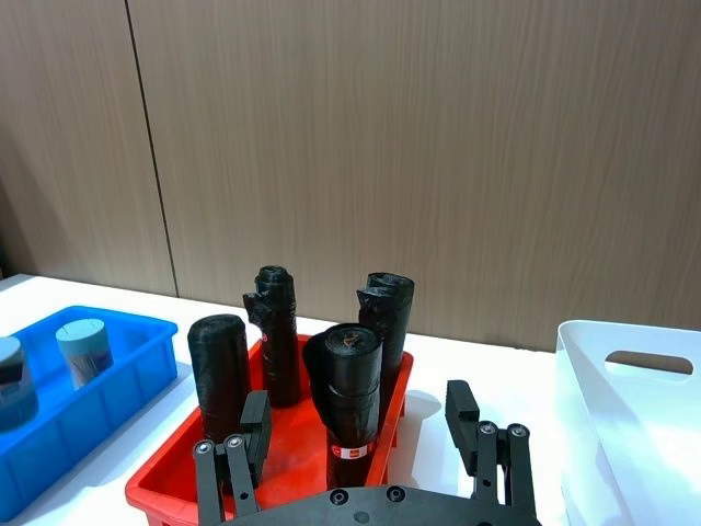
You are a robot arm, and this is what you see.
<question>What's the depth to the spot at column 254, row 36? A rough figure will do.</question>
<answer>Roughly 57 cm</answer>
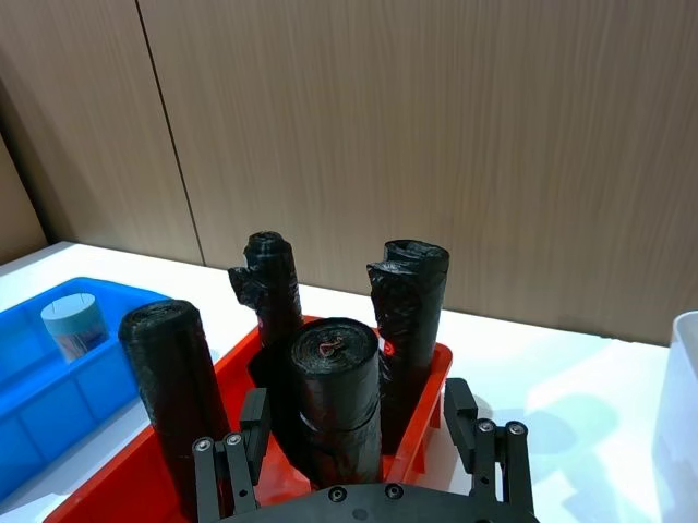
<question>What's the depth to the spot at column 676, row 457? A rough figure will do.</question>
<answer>Roughly 26 cm</answer>
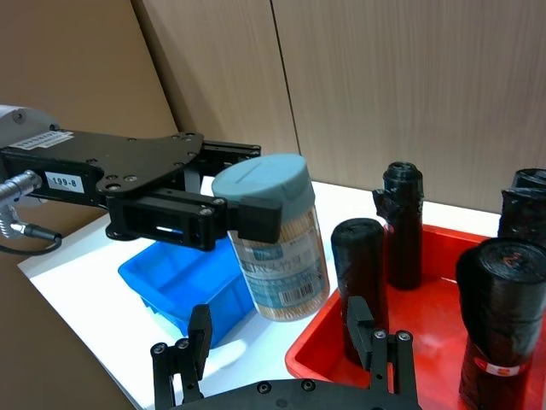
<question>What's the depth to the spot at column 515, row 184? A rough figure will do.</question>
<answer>Roughly 30 cm</answer>
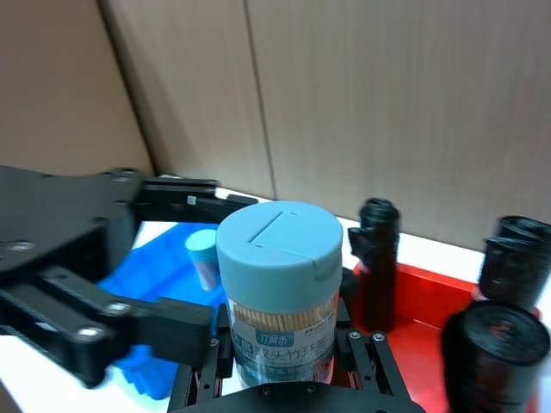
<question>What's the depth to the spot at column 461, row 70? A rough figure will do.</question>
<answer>Roughly 40 cm</answer>
